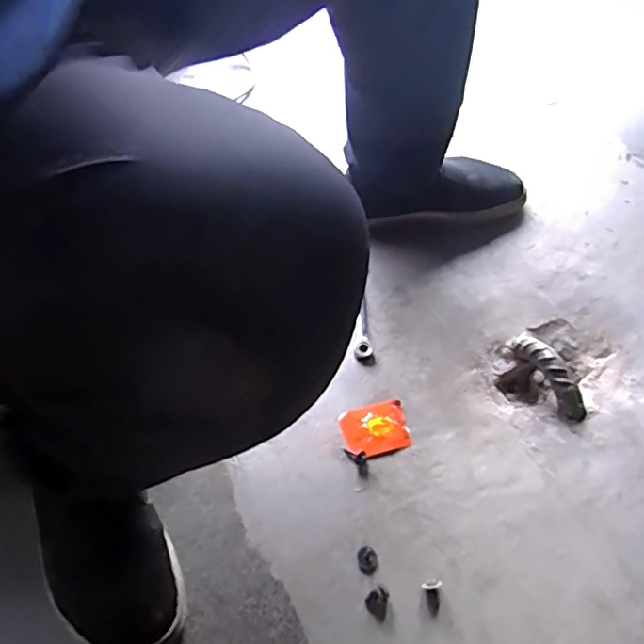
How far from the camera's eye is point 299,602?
530mm

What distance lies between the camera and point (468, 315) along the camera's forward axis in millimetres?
735

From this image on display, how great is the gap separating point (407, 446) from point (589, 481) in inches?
7.39

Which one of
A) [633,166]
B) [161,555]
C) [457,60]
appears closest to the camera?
[161,555]

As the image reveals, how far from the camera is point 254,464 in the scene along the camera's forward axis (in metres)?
0.607

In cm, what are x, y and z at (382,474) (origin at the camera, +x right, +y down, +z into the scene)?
(6.3, 15.9, 60.5)

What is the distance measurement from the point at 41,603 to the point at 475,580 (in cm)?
39.8

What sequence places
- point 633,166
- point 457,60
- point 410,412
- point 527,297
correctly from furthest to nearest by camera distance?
point 633,166 → point 527,297 → point 410,412 → point 457,60

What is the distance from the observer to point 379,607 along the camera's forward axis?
531 mm

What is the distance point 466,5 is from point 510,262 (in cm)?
35.7

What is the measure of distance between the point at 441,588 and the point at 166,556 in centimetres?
25.6

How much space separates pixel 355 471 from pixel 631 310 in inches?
16.68

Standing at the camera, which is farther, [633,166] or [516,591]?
[633,166]

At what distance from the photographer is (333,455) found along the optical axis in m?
0.614

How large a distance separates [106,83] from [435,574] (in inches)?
19.84

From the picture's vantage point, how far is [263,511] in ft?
1.893

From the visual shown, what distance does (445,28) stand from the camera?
55.1 cm

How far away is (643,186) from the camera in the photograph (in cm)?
86.5

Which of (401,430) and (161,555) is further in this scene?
(401,430)

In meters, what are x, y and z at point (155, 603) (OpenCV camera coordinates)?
(-0.144, 0.243, 0.493)

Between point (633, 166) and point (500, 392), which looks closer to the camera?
point (500, 392)

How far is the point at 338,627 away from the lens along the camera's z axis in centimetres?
51.9

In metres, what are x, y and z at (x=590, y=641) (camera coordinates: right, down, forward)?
(0.233, 0.277, 0.518)
